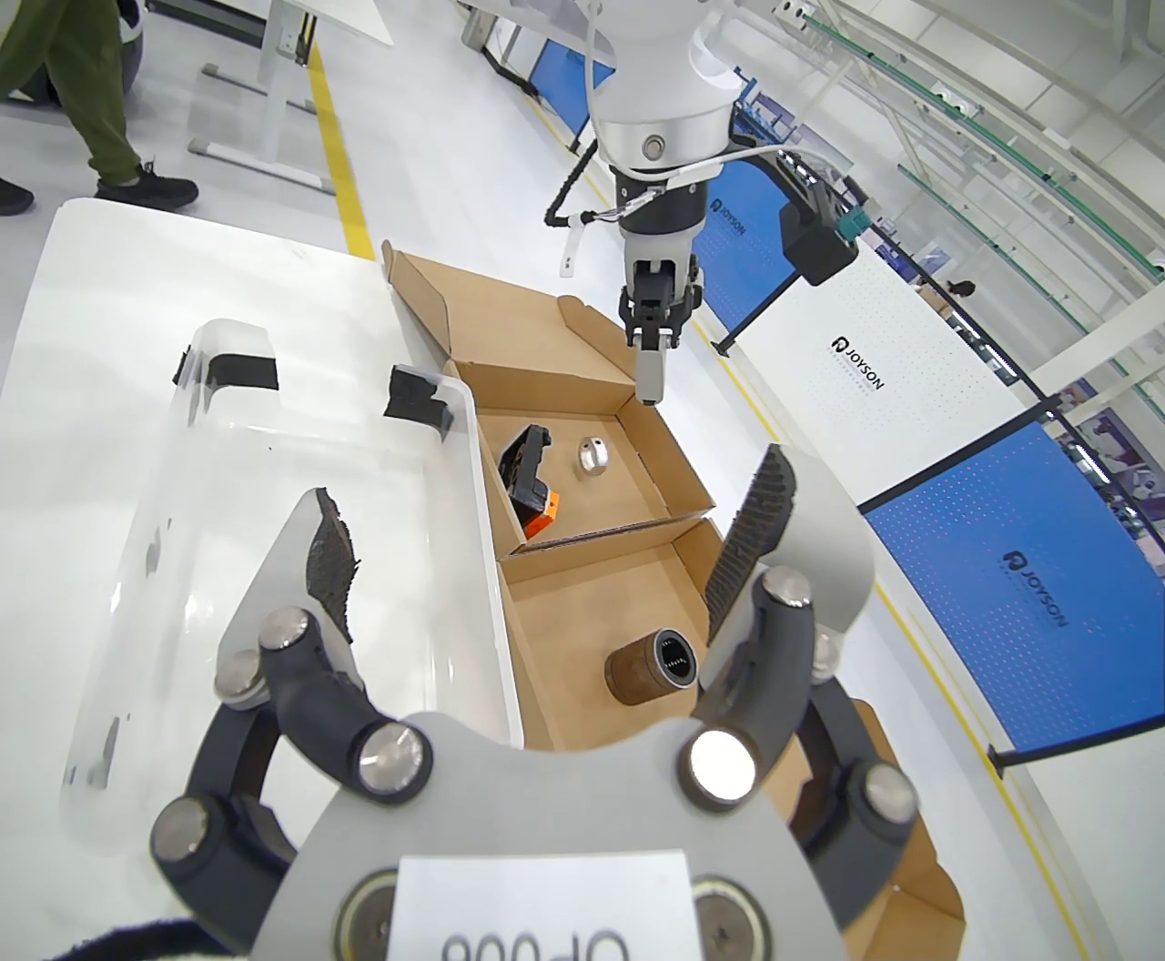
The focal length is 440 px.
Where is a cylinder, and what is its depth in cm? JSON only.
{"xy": [657, 665], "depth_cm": 36.0}
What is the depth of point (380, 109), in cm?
238.6
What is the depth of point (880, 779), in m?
0.064
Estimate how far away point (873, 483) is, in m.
2.485
